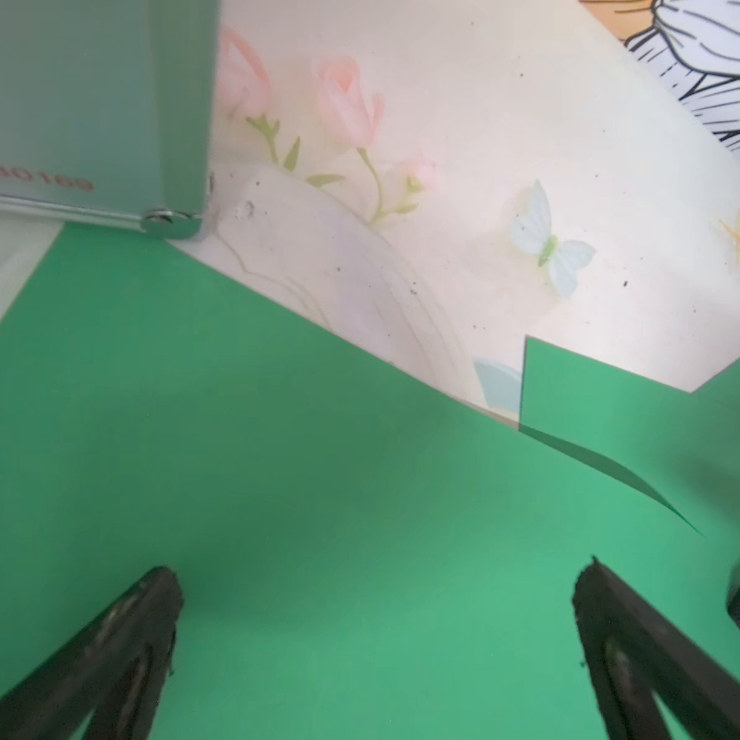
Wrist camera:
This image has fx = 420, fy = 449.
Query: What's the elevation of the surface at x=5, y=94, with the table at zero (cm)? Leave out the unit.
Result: 4.4
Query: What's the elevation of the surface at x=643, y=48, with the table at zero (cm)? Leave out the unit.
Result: 0.0
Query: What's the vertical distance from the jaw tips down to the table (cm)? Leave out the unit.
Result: 2.2
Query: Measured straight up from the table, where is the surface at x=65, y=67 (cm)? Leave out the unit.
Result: 5.4
